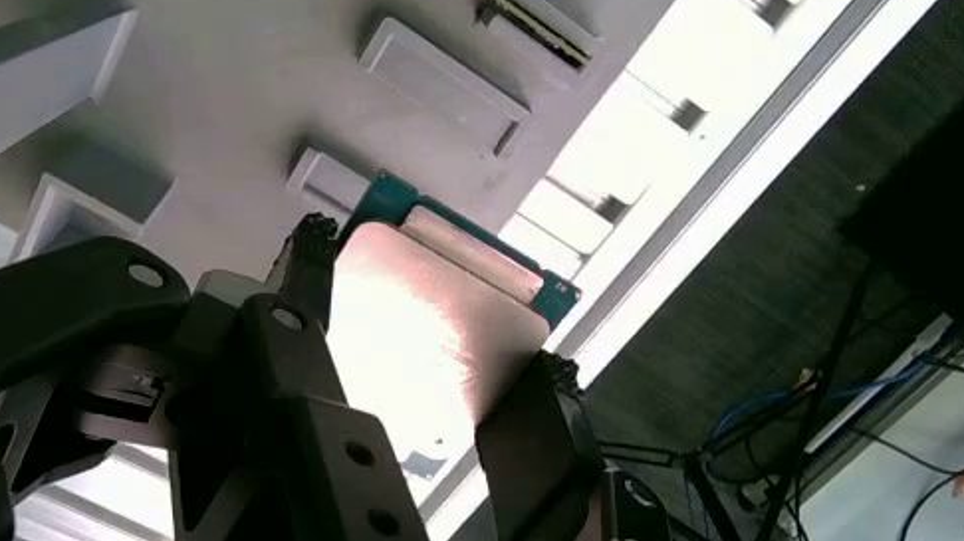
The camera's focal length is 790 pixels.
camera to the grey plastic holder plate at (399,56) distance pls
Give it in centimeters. It's roughly 24 centimeters from the lens.
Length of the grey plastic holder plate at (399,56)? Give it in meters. I make the grey plastic holder plate at (399,56) about 0.06 meters.
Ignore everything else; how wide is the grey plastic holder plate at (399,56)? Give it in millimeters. Something like 16 millimeters.
